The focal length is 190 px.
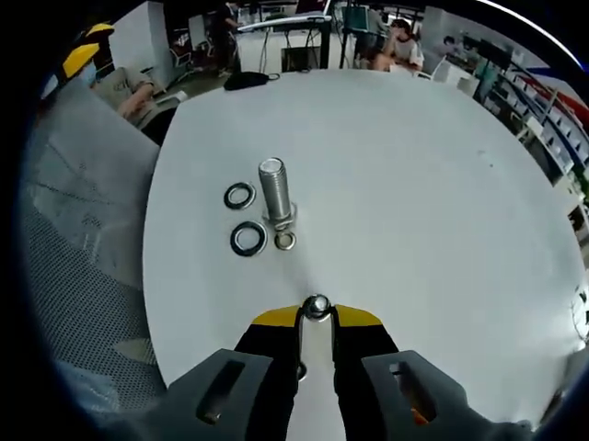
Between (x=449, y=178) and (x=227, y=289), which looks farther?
(x=449, y=178)

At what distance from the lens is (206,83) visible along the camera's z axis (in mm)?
2452

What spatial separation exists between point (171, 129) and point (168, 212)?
0.793 ft

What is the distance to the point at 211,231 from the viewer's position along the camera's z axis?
0.179 m

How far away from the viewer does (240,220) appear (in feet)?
0.607

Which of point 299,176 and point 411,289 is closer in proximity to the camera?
point 411,289

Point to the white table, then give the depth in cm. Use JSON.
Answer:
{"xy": [414, 184], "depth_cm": 21.2}

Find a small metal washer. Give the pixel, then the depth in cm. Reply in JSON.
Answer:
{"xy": [317, 306], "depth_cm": 12.2}

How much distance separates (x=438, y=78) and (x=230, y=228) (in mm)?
3306

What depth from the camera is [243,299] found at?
146 mm

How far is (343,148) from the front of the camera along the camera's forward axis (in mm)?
241

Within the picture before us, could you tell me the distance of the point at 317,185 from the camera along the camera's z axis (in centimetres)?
20.7

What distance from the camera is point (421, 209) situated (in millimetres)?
193

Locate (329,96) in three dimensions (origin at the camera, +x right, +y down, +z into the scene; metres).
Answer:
(0.041, -0.246, 0.330)

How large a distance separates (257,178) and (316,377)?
0.206 m

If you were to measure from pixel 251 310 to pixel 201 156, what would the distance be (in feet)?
0.726

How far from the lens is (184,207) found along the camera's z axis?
0.195 metres

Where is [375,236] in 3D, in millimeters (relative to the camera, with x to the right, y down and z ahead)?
(63, 15, 176)

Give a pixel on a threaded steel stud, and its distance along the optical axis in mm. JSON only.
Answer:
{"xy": [274, 188], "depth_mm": 137}

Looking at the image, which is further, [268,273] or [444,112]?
[444,112]
